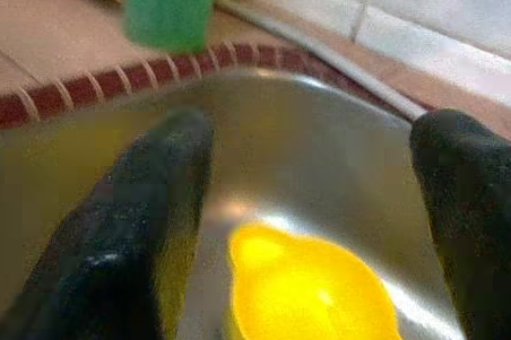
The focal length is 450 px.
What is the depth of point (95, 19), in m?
0.333
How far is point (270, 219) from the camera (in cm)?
36.6
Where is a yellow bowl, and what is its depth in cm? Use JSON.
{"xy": [312, 312], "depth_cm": 30.3}
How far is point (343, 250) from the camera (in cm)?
32.3
